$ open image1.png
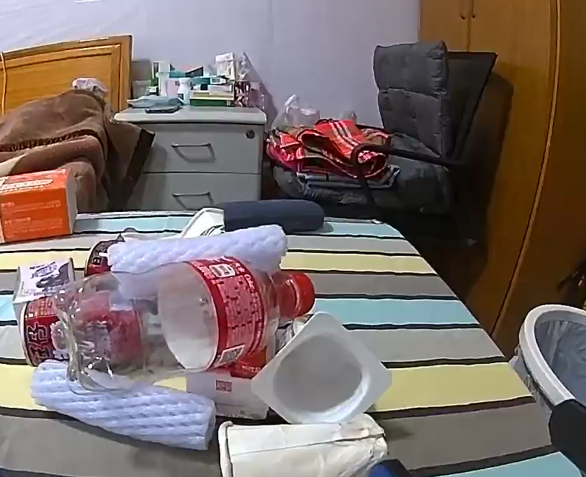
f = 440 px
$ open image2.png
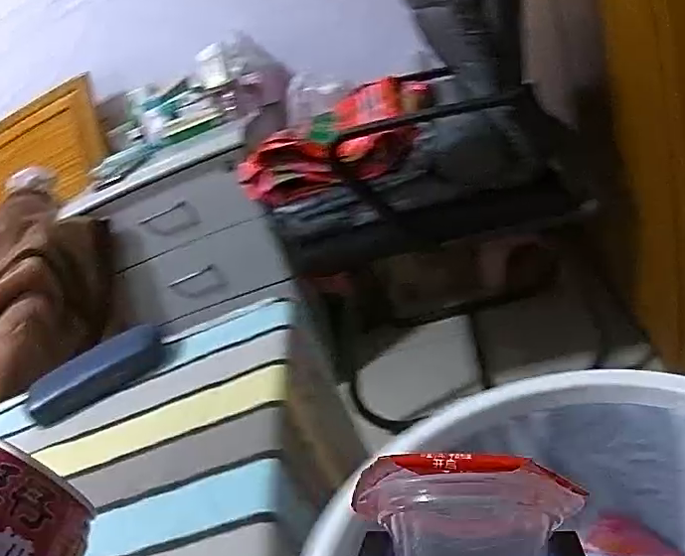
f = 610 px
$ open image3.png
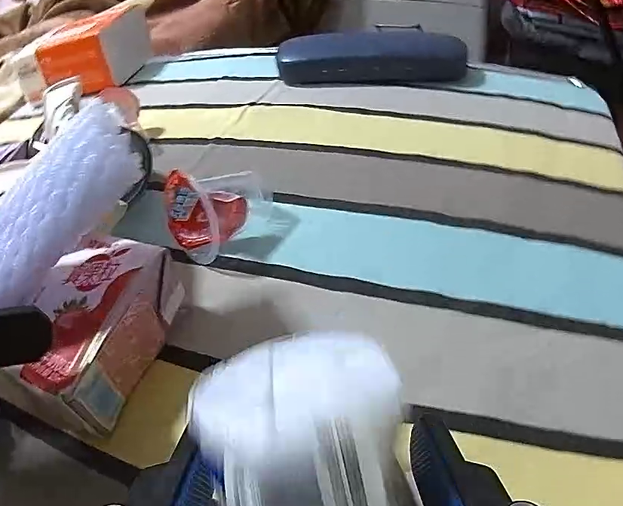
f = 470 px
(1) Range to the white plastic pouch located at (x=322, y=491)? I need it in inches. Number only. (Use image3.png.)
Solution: 3.4
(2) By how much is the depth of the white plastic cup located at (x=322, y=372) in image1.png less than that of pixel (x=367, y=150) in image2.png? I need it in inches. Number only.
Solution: 24.3
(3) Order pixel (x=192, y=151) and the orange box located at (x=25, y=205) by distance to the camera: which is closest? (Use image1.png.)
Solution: orange box located at (x=25, y=205)
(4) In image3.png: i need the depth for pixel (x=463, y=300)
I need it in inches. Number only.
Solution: 7.0
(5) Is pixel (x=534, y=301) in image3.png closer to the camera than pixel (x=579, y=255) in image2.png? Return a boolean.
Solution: True
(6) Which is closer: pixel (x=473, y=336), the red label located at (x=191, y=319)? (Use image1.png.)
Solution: red label located at (x=191, y=319)
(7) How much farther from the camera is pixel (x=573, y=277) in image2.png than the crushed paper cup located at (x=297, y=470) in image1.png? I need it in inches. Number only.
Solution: 45.3
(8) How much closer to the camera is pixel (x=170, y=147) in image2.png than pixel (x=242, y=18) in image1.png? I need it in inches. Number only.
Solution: 7.4
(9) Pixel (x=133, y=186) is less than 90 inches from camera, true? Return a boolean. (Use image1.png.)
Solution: True
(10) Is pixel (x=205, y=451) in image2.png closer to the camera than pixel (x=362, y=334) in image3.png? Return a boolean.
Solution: False
